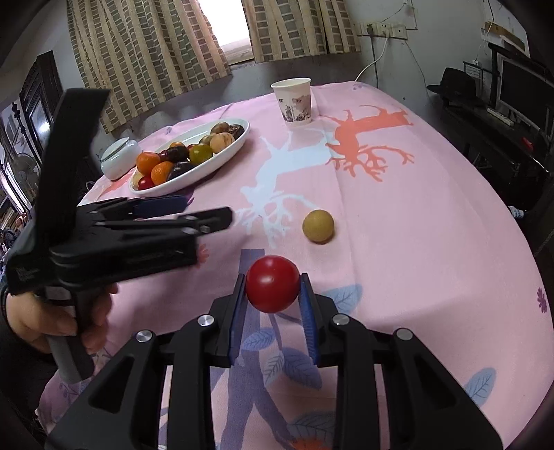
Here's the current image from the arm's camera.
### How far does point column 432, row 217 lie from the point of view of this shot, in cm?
It's 15.3 cm away.

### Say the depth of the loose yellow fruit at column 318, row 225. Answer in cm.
About 17.2 cm.

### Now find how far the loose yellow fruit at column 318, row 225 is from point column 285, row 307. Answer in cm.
About 8.2 cm.

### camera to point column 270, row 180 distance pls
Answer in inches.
It's about 10.2 in away.

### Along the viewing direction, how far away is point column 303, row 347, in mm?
127 mm or so.

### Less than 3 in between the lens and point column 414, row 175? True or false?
false

